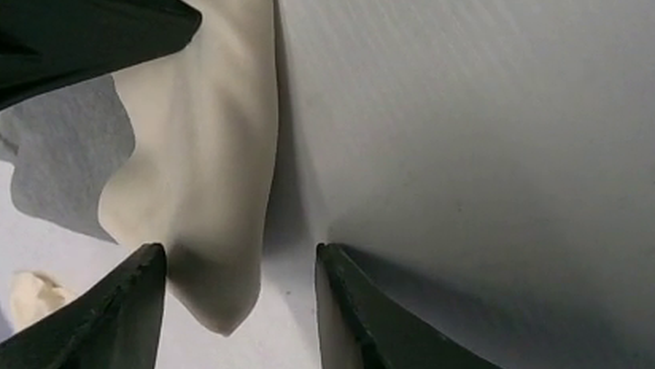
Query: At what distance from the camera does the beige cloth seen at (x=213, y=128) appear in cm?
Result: Depth: 13.7 centimeters.
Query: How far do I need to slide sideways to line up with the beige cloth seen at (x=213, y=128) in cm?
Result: That's 0.6 centimeters left.
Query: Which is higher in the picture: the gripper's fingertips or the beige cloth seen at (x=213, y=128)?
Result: The beige cloth seen at (x=213, y=128) is higher in the picture.
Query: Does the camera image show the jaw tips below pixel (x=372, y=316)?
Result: No.
